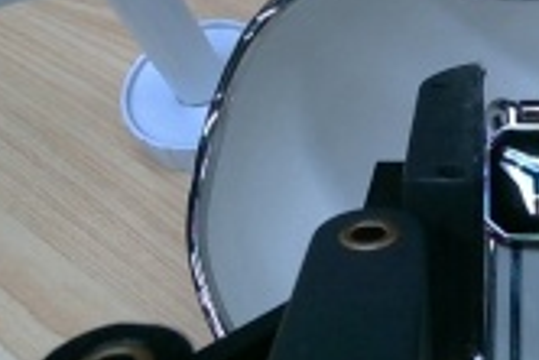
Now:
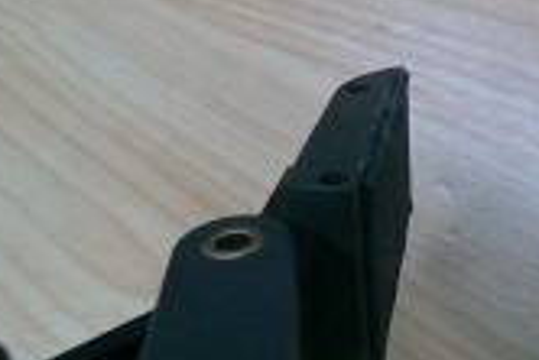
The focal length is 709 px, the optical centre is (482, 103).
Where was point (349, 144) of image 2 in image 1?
on the gripper
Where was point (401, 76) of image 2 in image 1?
on the gripper
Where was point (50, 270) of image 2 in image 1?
out of view
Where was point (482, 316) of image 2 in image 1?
out of view
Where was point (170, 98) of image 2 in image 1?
out of view
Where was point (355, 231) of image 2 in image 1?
on the gripper
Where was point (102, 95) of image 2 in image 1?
out of view
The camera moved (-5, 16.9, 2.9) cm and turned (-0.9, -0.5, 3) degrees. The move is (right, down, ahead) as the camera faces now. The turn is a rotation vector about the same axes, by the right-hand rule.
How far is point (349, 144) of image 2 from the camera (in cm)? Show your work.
Match in image 1: it moves with the camera, so can't triangulate
Estimated depth ≈ 8.0 cm
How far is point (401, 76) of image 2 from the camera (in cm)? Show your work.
Match in image 1: it moves with the camera, so can't triangulate
Estimated depth ≈ 9.8 cm
